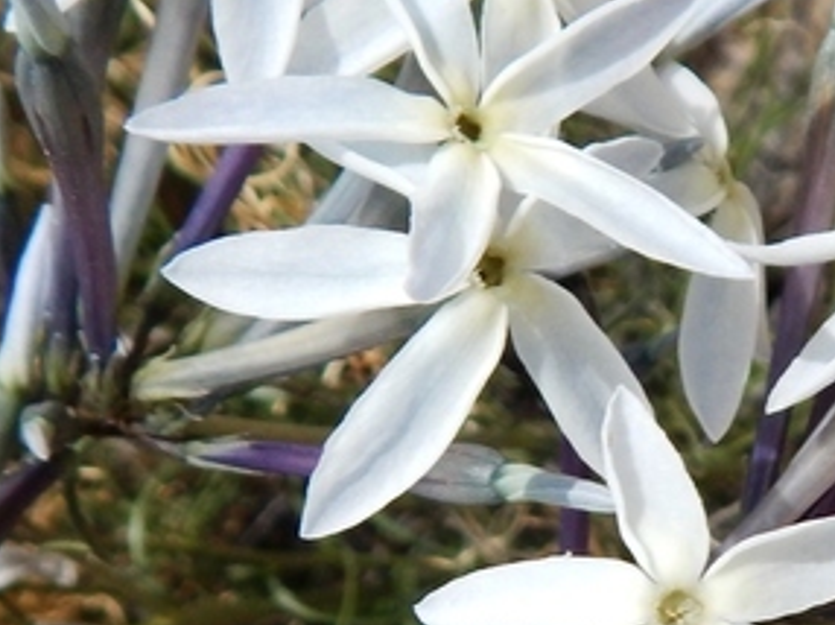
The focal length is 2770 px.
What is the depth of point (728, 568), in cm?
11.3
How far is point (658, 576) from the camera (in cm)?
11.4
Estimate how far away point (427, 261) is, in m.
0.110
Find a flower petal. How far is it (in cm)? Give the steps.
Location: (296, 112)
Edges: (135, 115), (448, 118)
Size in pixels = √((448 − 135)² + (118 − 115)²) = 313 px
Real size ≈ 1.2 cm
Depth = focal length × real size / size in pixels = 2770 × 1.2 / 313 = 10.6 cm
